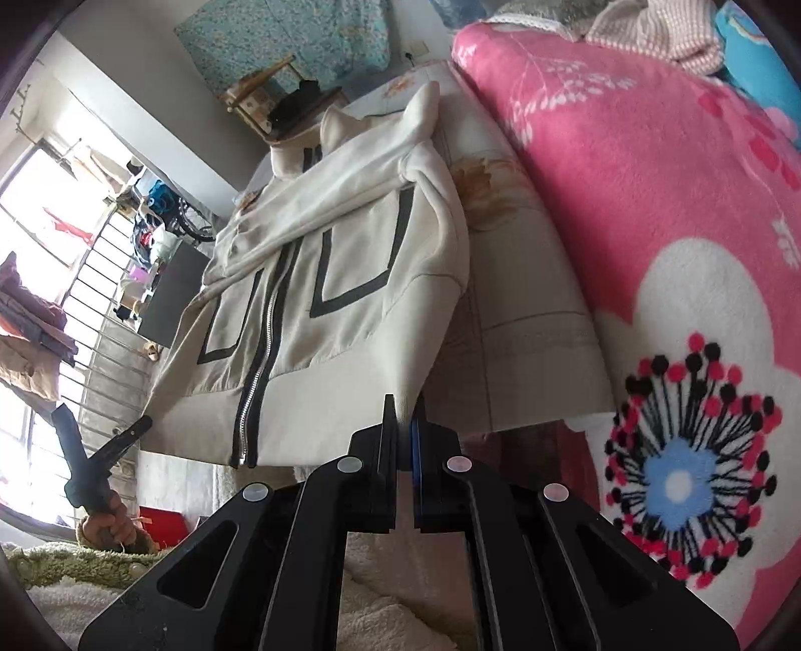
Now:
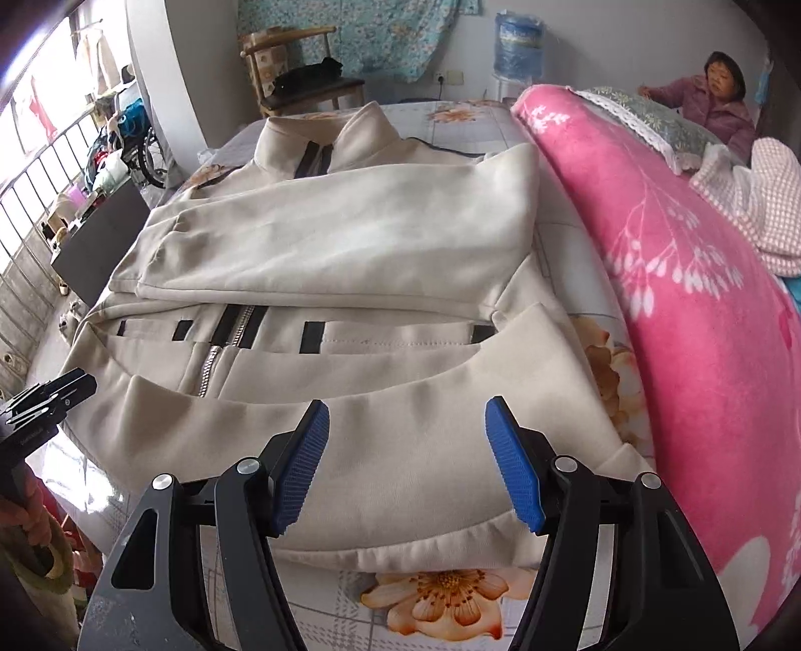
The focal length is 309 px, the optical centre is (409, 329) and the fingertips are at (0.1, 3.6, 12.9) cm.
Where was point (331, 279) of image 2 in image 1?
[326, 204]
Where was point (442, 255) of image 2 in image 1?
[374, 163]
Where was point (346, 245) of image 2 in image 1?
[333, 187]
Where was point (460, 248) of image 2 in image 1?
[383, 155]
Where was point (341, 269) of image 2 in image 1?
[331, 197]
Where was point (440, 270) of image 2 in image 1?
[373, 170]
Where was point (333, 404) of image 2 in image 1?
[339, 258]
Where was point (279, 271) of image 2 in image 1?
[303, 215]
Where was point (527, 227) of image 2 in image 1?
[424, 128]
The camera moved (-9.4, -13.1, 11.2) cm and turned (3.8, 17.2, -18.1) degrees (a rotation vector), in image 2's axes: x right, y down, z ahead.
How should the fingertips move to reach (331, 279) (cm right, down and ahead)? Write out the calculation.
Match in image 1: (326, 204)
Lens distortion: too large to triangulate
Depth by eye ≈ 19.6 cm
Right of the camera ≈ -5.1 cm
Down from the camera ≈ -3.3 cm
Offset = (right, down, depth) - fingertips = (-5.1, -3.3, 19.6) - (0.1, 3.6, 12.9) = (-5.2, -6.9, 6.7) cm
Between the fingers? no
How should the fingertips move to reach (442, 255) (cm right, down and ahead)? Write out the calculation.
Match in image 1: (374, 163)
Lens distortion: significant, but it mostly cancels in the depth
Without the rotation = (374, 163) rotated by (-3.8, -17.2, 18.1) degrees = (332, 163)
Parallax in x = 332 - 442 = -110 px
Pixels from centre = 332 - 409 = -77 px
Depth = (focal length * move right - pixels from centre * move ahead) / parallax = (309 * (-9.4) - (-77) * 11.2) / (-110) = (-2904.6 - (-862.4)) / (-110) = -2042.2 / (-110) = 18.6 cm
Right of the camera ≈ 2.0 cm
Down from the camera ≈ -4.6 cm
Offset = (right, down, depth) - fingertips = (2.0, -4.6, 18.6) - (0.1, 3.6, 12.9) = (1.9, -8.2, 5.7) cm
Between the fingers? no
